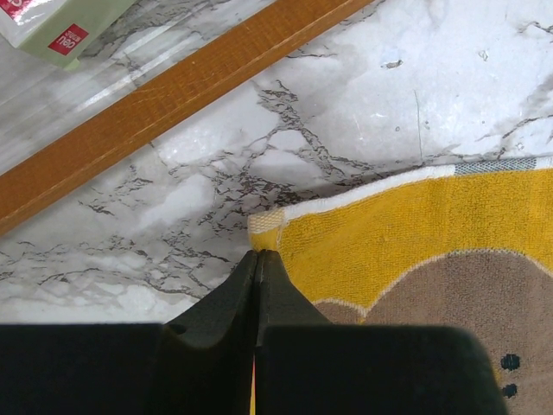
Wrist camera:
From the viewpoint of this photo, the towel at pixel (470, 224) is 7.8 in away.
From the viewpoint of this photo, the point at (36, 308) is 7.3 in away.
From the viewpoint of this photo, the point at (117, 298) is 7.4 in away.
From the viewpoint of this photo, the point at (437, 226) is 7.7 in away.
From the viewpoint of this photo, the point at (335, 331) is 1.3 in away.
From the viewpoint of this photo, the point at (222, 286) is 4.1 in away.
